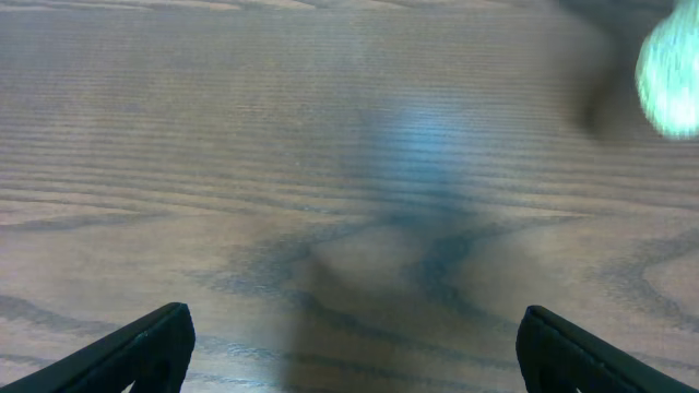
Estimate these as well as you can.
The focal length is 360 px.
**Given 400 mm, is the spot at pixel (615,281) nearer the camera than that? Return a boolean.**
True

**Give the depth of the spot at pixel (588,310) relative to the camera. Reply in plain English.**
184 mm or so.

**Report the depth value at the spot at pixel (532,356). Reply in plain English.**
88 mm from the camera.

